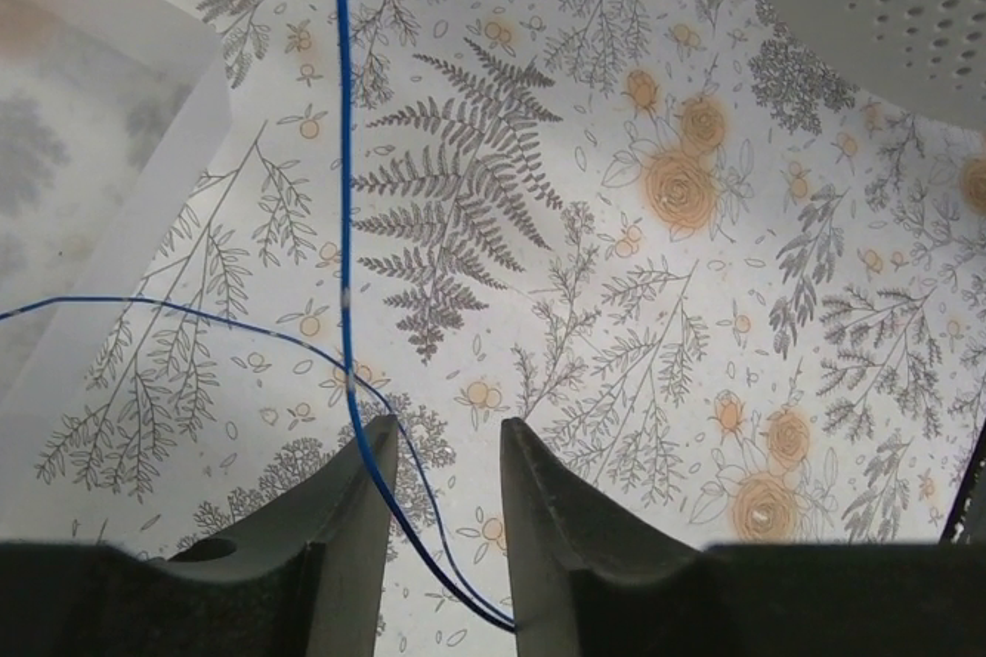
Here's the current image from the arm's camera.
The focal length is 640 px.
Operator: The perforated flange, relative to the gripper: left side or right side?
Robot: Right.
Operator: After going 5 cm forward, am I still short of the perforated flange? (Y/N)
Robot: N.
